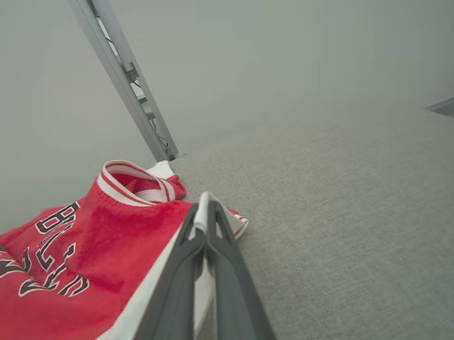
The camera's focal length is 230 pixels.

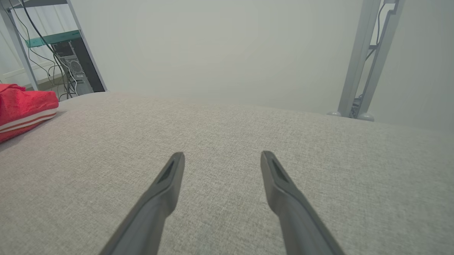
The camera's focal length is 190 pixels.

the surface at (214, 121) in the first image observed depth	649 millimetres
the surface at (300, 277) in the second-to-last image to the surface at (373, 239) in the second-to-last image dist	56 millimetres
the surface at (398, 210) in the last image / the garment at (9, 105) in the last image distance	459 millimetres
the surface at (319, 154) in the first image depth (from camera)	263 millimetres
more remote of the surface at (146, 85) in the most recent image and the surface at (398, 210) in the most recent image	the surface at (146, 85) in the most recent image
